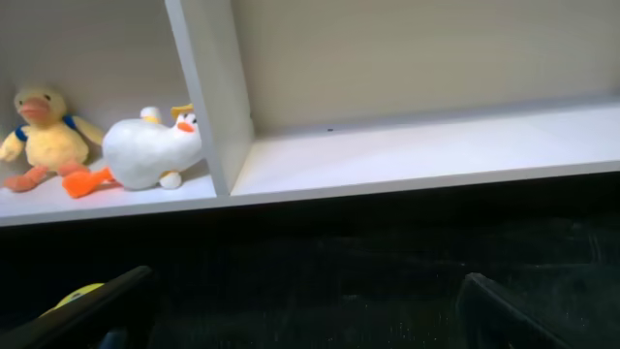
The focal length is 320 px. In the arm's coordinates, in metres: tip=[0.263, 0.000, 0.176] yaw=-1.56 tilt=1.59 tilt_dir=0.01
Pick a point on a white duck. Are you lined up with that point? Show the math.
White duck: at (145, 150)
Spot straight below the gripper: below the picture
Offset right in the picture ≈ -0.176 m
Offset up in the picture ≈ 0.223 m
Picture right, in the arm's axes = (cos(yaw), sin(yaw)) = (cos(-1.56), sin(-1.56)) = (0.011, -1.000)
Picture up, in the arm's axes = (-sin(yaw), cos(yaw)) = (1.000, 0.011)
Move = offset right × picture right + offset up × picture up = -0.176 × (0.011, -1.000) + 0.223 × (1.000, 0.011) = (0.221, 0.178) m
Goal = tip + move = (0.263, 0.000) + (0.221, 0.178) = (0.484, 0.178) m
Distance to move = √(0.221² + 0.178²) = 0.284 m
Lined up (within 0.02 m)? 0.284 ≥ 0.02, so no
